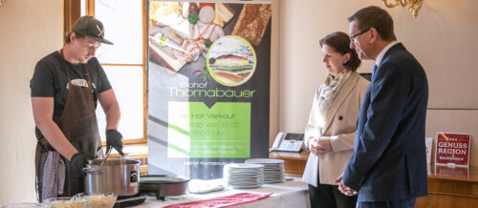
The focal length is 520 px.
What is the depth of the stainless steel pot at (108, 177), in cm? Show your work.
Edge pixels: (84, 177), (139, 177)
Actual span ≈ 23.2 cm
Span in the image = 139 - 84 = 55 px
Distance = focal length · actual span / span in the image = 520 · 23.2 / 55 = 219.3 cm
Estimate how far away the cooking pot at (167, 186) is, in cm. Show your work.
Edge pixels: (139, 186), (187, 188)
Actual span ≈ 23.1 cm
Span in the image = √((187 - 139)² + (188 - 186)²) = 48 px
Distance = focal length · actual span / span in the image = 520 · 23.1 / 48 = 250.2 cm
